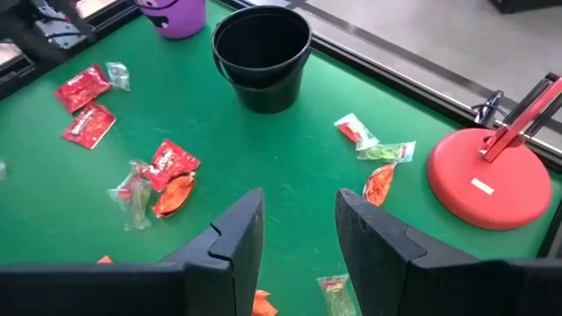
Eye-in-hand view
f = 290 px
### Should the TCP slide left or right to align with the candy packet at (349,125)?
right

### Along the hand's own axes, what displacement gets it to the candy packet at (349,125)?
right 100 mm / down 59 mm / forward 351 mm

